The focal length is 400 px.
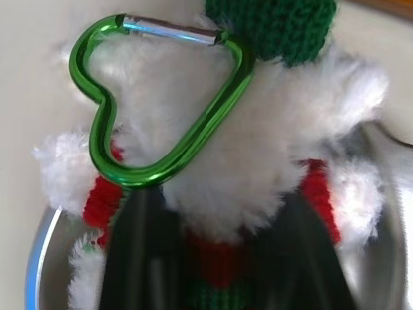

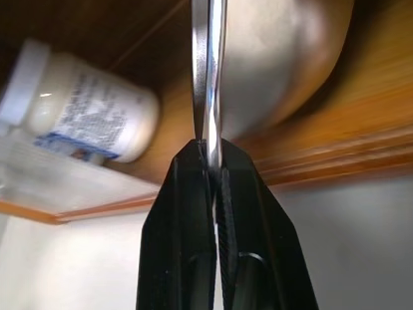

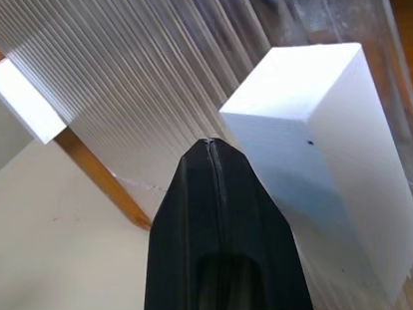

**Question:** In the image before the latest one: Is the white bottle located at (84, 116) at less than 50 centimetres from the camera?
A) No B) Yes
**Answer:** B

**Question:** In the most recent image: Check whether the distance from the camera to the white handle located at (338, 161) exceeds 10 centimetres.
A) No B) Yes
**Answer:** A

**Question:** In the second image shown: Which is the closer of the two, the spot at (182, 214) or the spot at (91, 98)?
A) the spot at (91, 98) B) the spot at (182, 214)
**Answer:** B

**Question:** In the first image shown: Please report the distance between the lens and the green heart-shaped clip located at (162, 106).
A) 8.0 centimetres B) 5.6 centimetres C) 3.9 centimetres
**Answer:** A

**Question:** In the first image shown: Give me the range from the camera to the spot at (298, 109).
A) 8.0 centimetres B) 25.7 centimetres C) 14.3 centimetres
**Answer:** A

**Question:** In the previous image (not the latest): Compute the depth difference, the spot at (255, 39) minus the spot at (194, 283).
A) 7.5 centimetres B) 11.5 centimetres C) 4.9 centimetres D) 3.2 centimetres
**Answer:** D

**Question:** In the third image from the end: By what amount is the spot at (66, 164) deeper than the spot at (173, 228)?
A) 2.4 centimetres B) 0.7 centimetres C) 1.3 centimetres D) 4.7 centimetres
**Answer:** A

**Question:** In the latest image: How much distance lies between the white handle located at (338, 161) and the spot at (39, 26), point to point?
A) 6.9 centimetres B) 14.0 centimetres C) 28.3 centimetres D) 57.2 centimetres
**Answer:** B

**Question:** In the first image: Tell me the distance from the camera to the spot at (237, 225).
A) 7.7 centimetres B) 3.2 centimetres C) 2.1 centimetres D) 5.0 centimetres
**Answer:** A

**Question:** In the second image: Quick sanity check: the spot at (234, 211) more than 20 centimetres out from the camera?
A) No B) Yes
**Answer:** A

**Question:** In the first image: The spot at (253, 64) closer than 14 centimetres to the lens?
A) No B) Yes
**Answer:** B

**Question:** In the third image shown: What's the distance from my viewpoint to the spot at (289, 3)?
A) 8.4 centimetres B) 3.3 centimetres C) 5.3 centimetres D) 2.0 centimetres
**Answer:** A

